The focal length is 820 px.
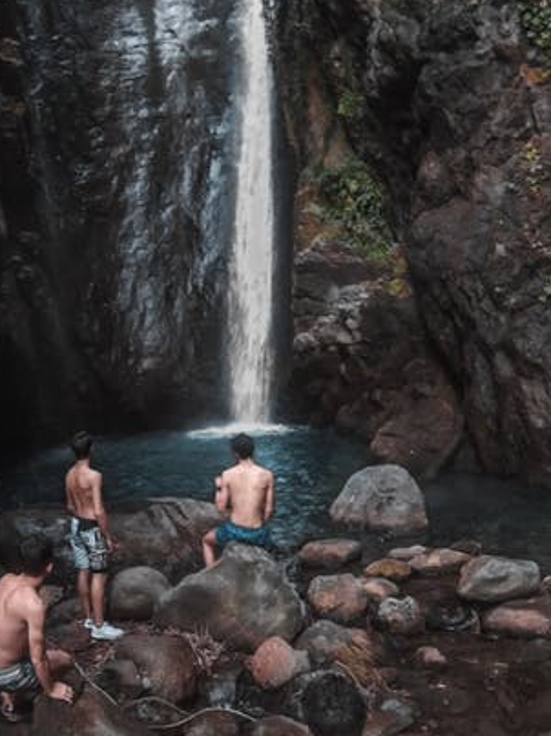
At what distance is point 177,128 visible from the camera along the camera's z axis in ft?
64.6

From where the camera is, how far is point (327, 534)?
11474 millimetres

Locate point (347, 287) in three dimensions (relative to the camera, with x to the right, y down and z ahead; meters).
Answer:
(1.38, -1.56, 16.06)

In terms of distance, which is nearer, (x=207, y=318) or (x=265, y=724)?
(x=265, y=724)

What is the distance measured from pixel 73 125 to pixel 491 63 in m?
10.1

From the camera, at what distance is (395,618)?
8.50 meters

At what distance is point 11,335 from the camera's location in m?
16.2

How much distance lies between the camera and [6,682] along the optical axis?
234 inches

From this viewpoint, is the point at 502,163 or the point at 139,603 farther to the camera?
the point at 502,163

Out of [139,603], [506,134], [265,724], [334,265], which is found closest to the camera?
[265,724]

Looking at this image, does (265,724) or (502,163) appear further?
(502,163)

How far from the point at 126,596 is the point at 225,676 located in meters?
1.74

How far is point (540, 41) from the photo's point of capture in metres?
13.1

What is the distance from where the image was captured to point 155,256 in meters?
18.7

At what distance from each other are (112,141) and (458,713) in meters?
15.7

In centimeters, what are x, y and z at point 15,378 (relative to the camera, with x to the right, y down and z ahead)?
(-522, 22, 1628)

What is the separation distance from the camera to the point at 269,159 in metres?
19.4

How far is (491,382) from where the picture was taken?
13396mm

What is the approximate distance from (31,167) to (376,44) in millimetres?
7989

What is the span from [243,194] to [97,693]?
14653mm

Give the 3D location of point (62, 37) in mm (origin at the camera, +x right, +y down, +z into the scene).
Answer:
(-5207, -8094, 19757)

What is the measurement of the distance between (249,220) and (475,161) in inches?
267

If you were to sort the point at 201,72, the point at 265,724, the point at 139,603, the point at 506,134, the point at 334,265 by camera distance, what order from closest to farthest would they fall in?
the point at 265,724, the point at 139,603, the point at 506,134, the point at 334,265, the point at 201,72
